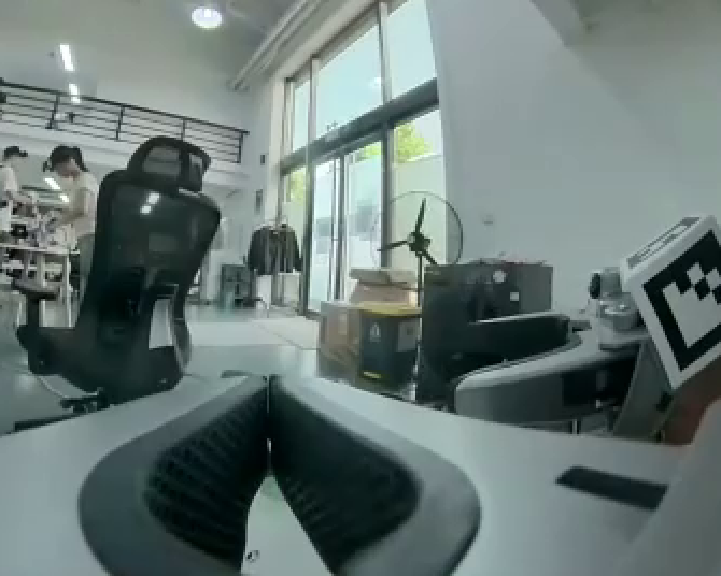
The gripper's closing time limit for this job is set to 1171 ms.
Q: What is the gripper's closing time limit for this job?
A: 1171 ms
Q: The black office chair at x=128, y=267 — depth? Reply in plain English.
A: The distance between the camera and the black office chair at x=128, y=267 comes out to 0.80 m.
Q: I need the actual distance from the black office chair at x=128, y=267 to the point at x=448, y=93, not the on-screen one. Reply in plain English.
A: In the real scene, the black office chair at x=128, y=267 and the point at x=448, y=93 are separated by 3.11 m, point to point.
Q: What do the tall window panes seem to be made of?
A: Glass
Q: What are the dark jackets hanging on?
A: A clothes rack
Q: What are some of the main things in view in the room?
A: Office chair, fan, boxes, clothes rack, people, windows
